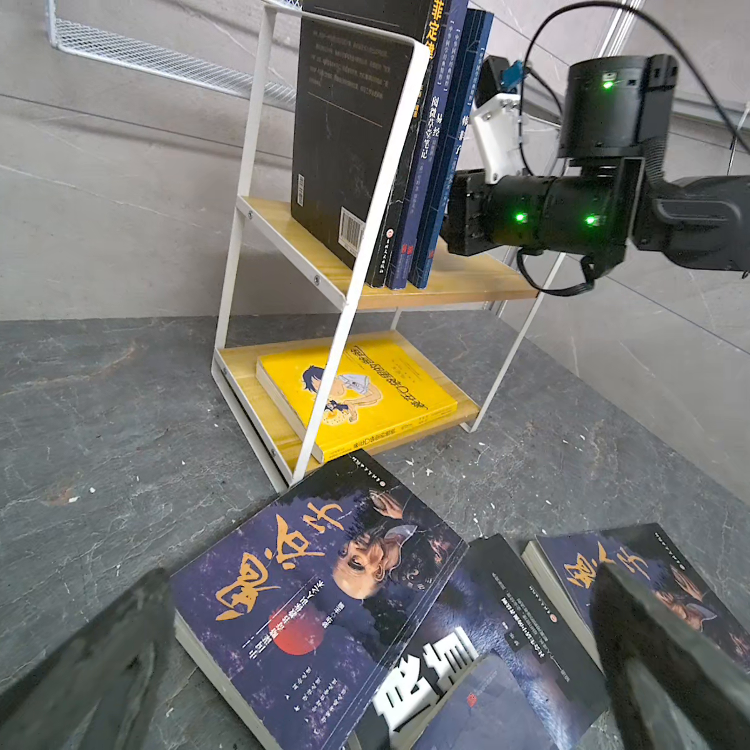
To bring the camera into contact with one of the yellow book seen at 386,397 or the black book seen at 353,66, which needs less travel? the black book
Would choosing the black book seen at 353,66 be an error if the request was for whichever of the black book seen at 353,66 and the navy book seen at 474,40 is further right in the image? yes
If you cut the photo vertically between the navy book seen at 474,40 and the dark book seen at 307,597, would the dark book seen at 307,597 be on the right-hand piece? no
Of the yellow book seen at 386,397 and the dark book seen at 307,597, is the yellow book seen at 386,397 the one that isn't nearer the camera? yes
